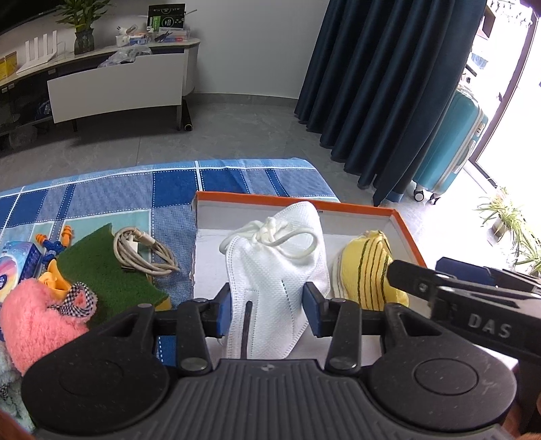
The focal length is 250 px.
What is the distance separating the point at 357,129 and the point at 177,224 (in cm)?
108.0

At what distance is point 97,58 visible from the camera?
69.2 cm

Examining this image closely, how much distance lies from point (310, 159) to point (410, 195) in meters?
0.59

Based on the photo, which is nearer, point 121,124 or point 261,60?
point 121,124

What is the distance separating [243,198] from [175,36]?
1.16 m

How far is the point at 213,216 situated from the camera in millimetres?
252

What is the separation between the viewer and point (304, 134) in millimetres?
1387

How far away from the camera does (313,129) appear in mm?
1407

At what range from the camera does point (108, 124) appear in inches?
42.76

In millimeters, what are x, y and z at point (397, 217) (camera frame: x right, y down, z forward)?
(151, -17, 275)

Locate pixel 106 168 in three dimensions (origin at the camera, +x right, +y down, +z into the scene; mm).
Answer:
(-690, -266, 876)

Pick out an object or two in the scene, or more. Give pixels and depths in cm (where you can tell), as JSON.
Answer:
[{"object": "green sponge", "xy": [109, 273], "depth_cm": 17.7}, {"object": "blue checked tablecloth", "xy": [136, 189], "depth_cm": 28.9}, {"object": "white face mask", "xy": [274, 281], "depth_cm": 14.1}, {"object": "coiled beige cable", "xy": [142, 251]}, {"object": "teal suitcase", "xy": [449, 143], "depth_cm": 93.9}, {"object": "orange-rimmed box", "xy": [290, 201]}]

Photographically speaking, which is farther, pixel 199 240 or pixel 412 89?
pixel 412 89

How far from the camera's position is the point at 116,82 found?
74.4 centimetres

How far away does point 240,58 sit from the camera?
1.26 m

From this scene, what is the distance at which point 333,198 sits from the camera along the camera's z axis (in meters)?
0.36

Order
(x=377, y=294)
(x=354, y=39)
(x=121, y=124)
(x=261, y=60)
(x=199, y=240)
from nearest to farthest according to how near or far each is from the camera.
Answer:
(x=377, y=294)
(x=199, y=240)
(x=354, y=39)
(x=121, y=124)
(x=261, y=60)

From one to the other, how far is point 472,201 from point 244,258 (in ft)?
6.82
